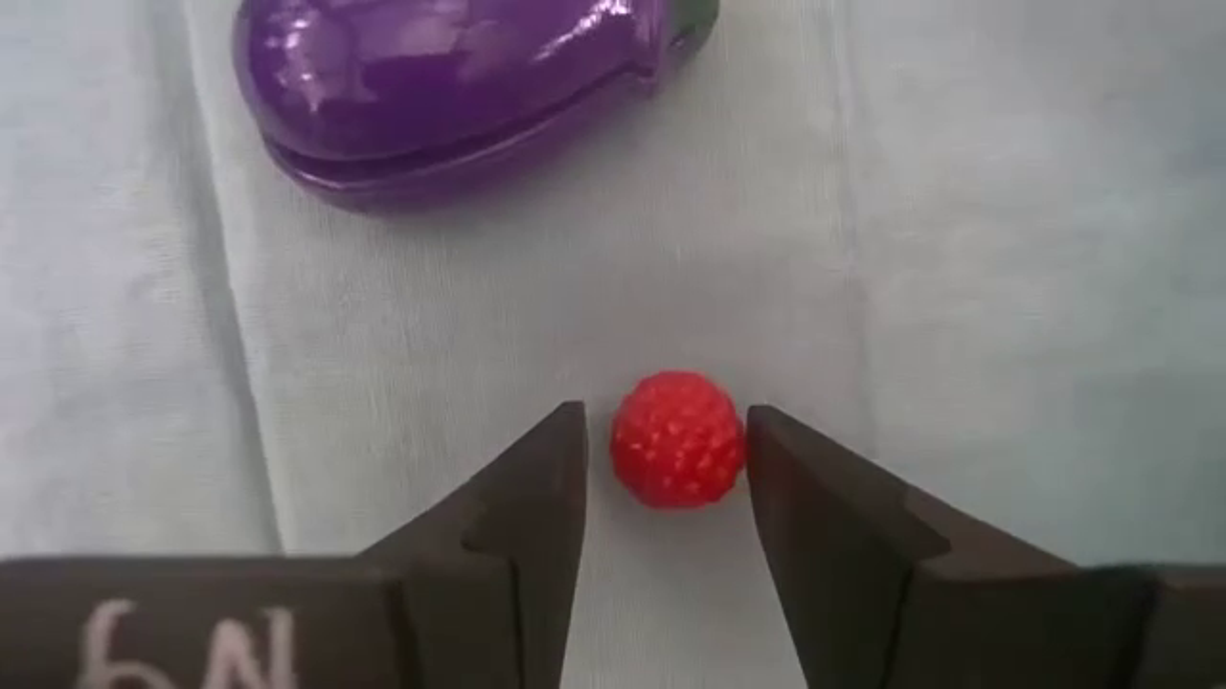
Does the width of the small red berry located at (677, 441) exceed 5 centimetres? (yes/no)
no
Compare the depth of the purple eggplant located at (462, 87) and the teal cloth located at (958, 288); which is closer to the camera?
purple eggplant
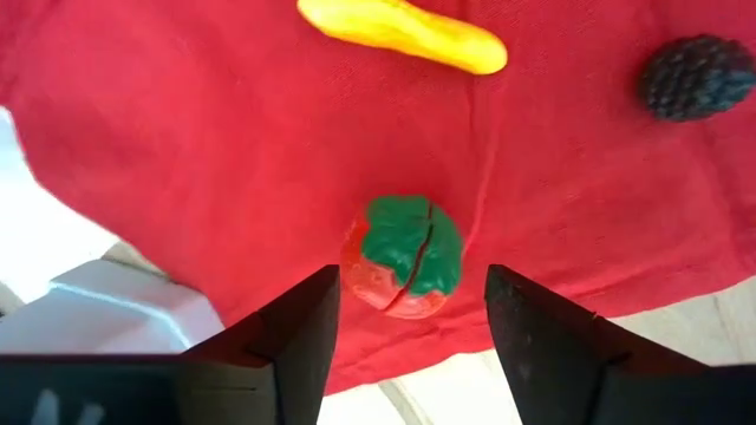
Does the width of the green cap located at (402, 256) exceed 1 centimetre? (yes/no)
yes
